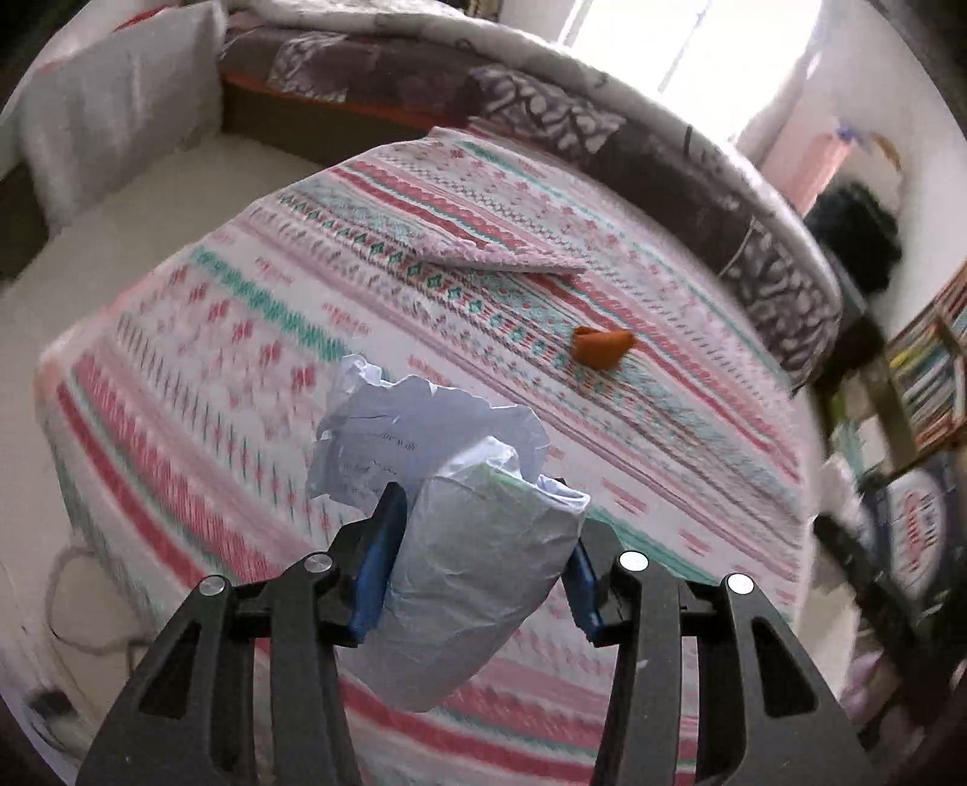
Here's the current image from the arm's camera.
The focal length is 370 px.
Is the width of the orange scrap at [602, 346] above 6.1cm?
no
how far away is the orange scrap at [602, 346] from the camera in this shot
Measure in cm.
25.5cm
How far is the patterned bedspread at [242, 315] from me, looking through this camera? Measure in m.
0.202m
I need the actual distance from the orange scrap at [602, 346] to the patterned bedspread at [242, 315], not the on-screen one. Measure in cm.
24.7cm
